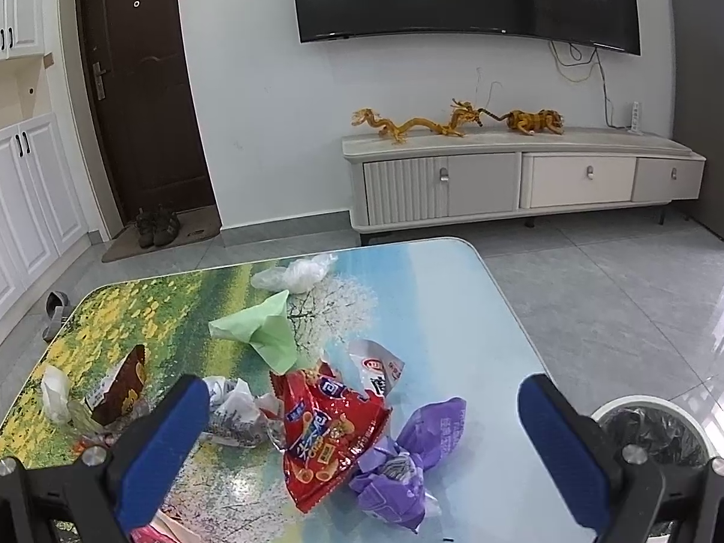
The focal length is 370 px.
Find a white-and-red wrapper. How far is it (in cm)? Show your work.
Position in the image: (379, 366)
Edges: (347, 347), (395, 384)
Size in pixels = √((395 - 347)² + (384 - 347)²) = 61 px
Real size ≈ 4.7 cm
Depth = focal length · real size / size in pixels = 370 · 4.7 / 61 = 28.5 cm
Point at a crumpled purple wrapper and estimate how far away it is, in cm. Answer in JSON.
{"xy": [412, 459], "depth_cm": 19.3}
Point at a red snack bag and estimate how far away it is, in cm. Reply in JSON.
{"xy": [330, 435], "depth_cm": 21.0}
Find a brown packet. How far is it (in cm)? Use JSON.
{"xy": [120, 387], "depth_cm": 26.2}
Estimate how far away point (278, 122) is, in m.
1.371
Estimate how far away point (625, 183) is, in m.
1.271
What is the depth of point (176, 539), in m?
0.164
